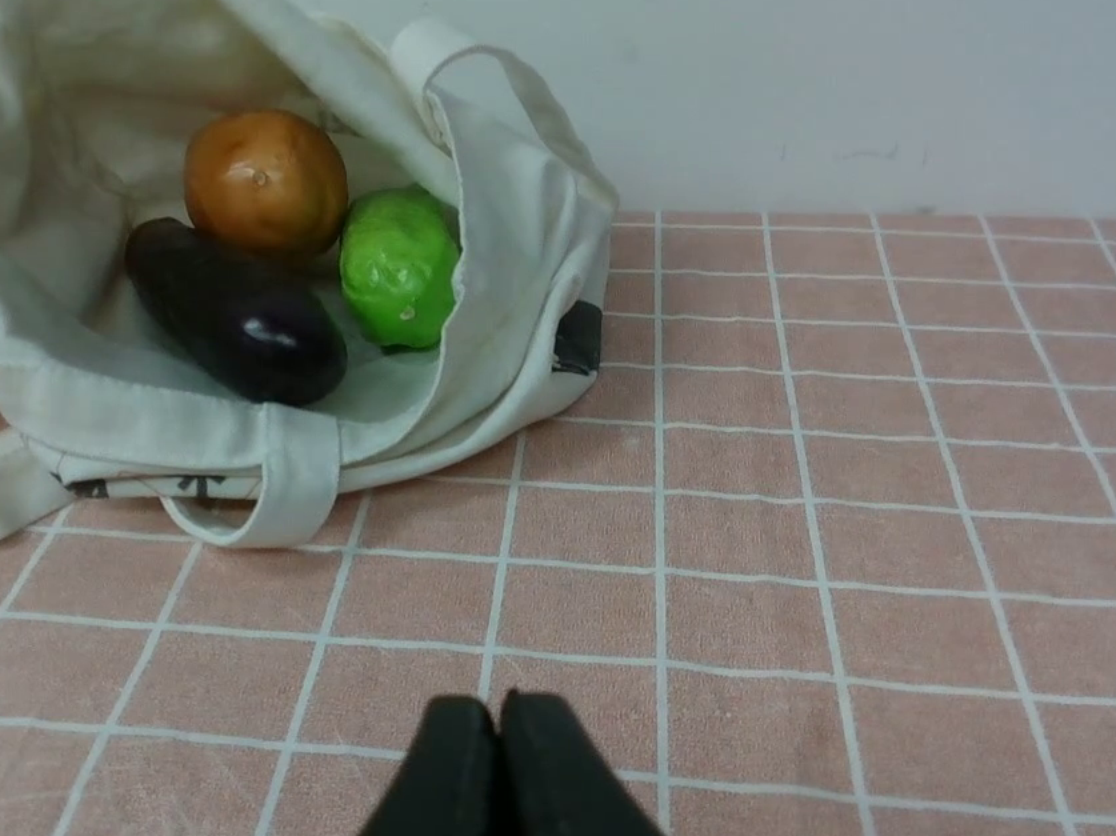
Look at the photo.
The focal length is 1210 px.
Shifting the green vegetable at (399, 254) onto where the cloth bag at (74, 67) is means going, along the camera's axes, 11.1 cm left, 6.4 cm up and 0.5 cm forward.
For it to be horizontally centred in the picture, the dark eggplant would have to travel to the right.
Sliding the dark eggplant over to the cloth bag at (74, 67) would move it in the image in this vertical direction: up.
